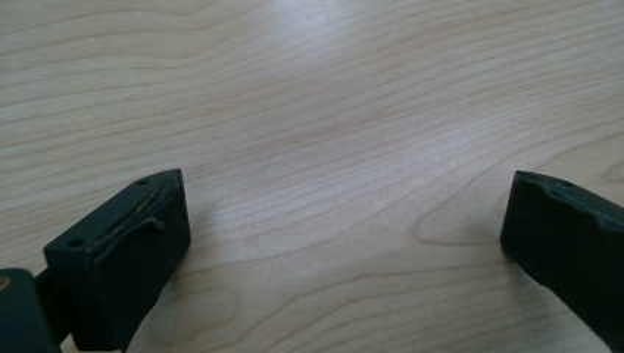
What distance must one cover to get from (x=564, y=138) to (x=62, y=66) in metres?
0.188

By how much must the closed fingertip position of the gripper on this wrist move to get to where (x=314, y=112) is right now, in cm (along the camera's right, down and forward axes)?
(-0.9, -2.5, 0.3)

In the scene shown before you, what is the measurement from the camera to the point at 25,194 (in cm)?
10.2

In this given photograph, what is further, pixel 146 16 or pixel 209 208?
pixel 146 16

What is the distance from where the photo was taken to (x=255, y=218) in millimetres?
99

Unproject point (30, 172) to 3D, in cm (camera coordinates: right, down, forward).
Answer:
(-9.4, -0.1, 10.6)

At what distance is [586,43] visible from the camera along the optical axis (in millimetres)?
127

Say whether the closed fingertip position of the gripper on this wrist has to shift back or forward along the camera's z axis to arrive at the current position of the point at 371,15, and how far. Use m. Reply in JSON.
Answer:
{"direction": "forward", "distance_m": 0.023}

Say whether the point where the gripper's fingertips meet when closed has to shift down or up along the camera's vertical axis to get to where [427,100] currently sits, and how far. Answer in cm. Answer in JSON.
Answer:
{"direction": "up", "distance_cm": 3.0}

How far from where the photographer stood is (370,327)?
0.086 meters

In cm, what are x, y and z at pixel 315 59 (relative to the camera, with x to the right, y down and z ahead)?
(0.1, -4.6, 12.5)

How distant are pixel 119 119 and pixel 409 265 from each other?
0.110m

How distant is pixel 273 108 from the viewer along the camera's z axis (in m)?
0.116

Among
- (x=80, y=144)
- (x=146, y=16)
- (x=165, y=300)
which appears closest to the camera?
(x=165, y=300)

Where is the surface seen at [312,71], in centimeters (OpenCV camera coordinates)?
(0.0, -4.0, 12.2)

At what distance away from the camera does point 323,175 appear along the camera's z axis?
0.343 ft

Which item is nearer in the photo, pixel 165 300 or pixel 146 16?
pixel 165 300

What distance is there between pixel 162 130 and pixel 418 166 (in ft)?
0.292

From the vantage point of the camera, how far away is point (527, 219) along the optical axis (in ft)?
0.238

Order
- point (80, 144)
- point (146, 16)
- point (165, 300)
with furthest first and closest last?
point (146, 16), point (80, 144), point (165, 300)

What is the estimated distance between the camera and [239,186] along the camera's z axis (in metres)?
0.103

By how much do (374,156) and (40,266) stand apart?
0.351 ft

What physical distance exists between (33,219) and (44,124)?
0.036m

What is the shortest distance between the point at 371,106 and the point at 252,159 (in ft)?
0.153

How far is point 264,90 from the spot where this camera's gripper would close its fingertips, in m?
0.044

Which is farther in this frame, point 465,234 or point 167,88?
point 167,88

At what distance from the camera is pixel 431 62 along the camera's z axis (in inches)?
4.87
